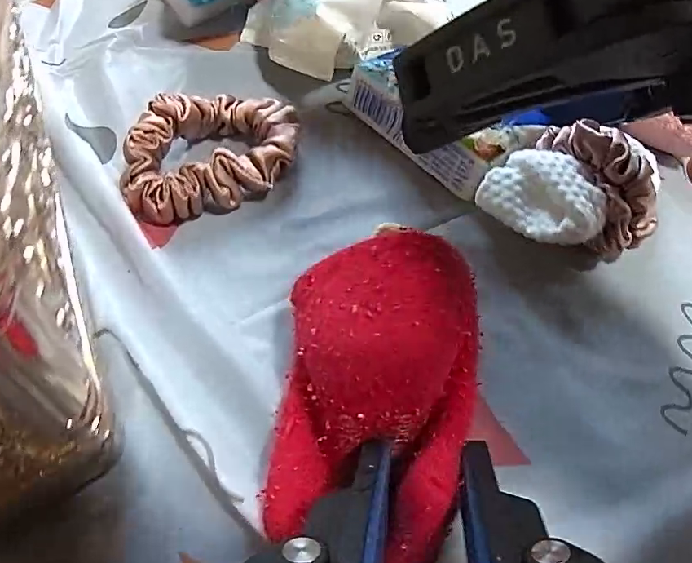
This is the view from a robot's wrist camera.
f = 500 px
depth at the red plush toy at (385, 340):
121mm
depth at the spot at (244, 104):
199mm
depth at the patterned tablecloth at (588, 389):
153mm
depth at the spot at (182, 265):
165mm
